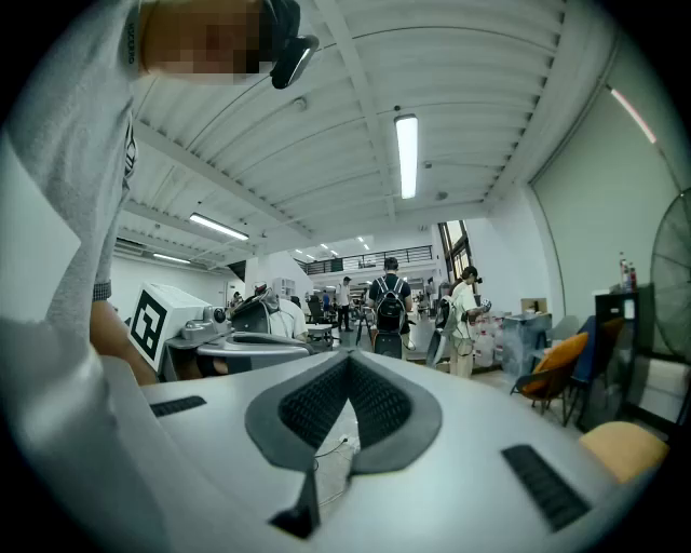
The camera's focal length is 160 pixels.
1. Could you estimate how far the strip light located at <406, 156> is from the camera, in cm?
126.8 centimetres
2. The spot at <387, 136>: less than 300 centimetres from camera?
yes
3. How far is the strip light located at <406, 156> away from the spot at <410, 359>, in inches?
106.8 inches
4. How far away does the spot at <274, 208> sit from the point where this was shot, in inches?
96.2 inches
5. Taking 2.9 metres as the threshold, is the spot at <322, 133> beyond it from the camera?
no
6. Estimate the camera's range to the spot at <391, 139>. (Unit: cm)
138.2 centimetres
